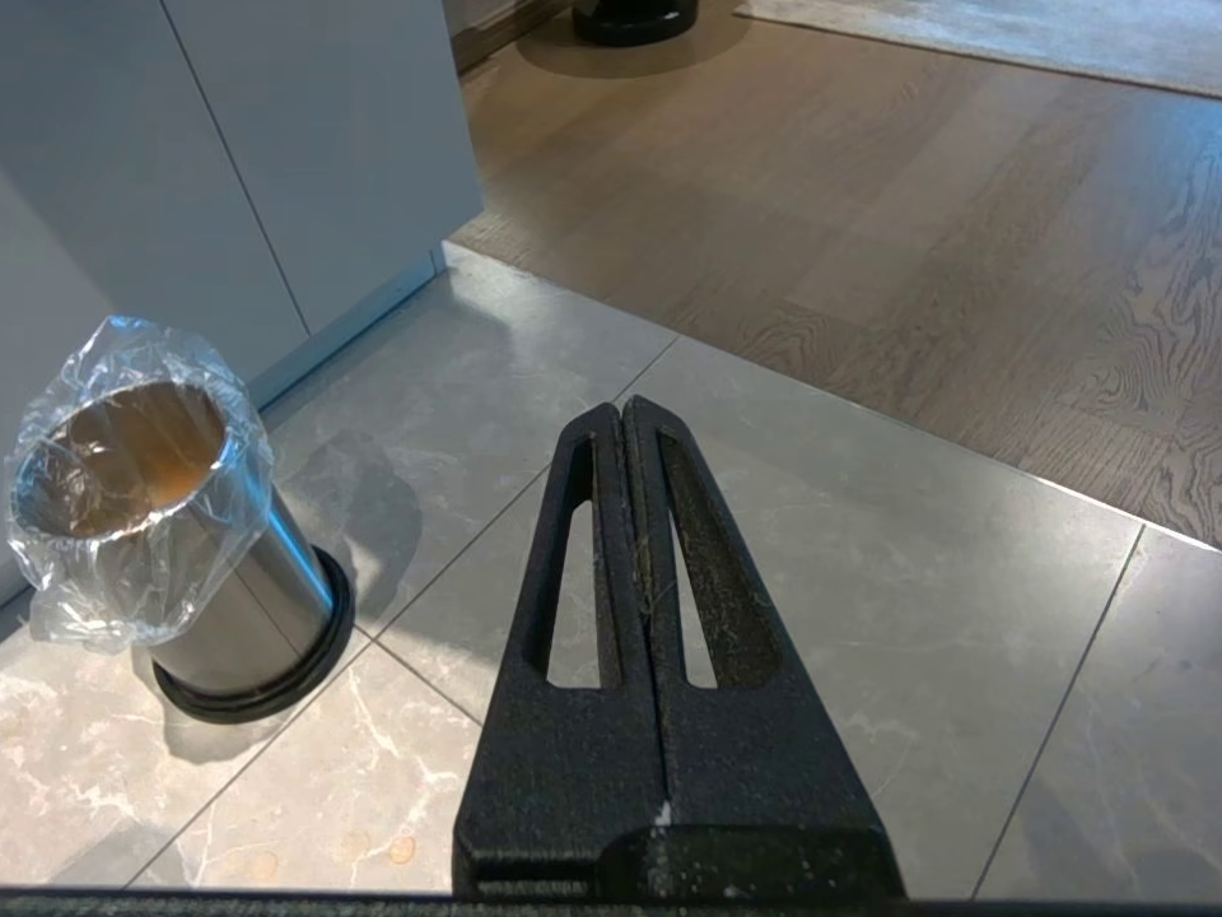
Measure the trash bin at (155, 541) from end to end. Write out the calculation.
True size ≈ 37.3 cm
Opposite edges: (66, 380), (253, 718)
Size in pixels = √((253 - 66)² + (718 - 380)²) = 386 px
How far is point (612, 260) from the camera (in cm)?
127.4
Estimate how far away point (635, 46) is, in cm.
175.9
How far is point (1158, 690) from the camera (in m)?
0.748
